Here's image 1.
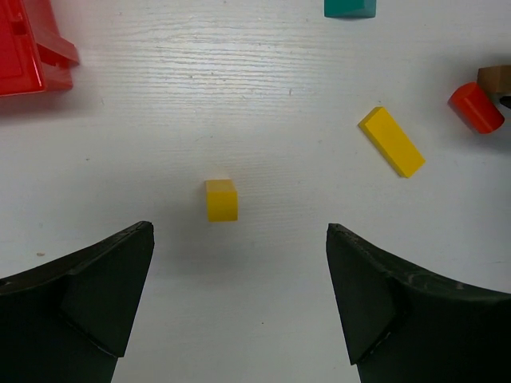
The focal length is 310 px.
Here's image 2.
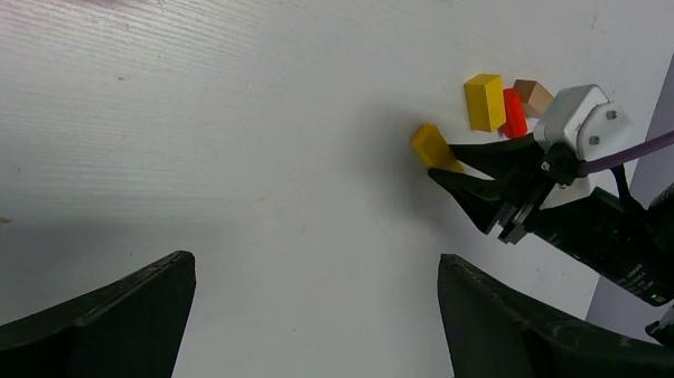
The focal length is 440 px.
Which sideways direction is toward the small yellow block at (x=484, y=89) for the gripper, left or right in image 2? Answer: right
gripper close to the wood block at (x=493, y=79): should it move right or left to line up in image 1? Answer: right
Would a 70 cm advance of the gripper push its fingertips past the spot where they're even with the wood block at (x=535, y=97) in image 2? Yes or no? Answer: yes
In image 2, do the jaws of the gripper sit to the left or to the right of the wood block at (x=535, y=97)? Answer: left
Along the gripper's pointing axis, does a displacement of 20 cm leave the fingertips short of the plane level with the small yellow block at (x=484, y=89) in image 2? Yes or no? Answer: yes
